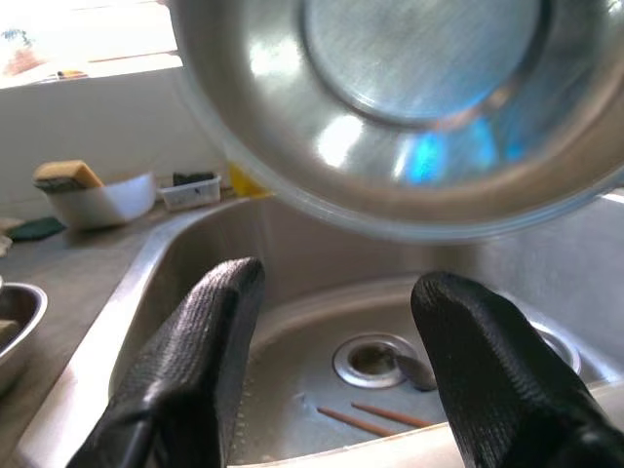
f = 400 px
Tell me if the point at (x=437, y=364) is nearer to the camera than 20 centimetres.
yes

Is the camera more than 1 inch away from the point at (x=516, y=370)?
yes

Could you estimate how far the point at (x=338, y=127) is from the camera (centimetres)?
16.5 centimetres

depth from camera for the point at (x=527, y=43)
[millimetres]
150 millimetres

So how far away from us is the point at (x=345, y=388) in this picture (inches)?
18.7 inches

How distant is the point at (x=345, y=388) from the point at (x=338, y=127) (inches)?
15.2 inches

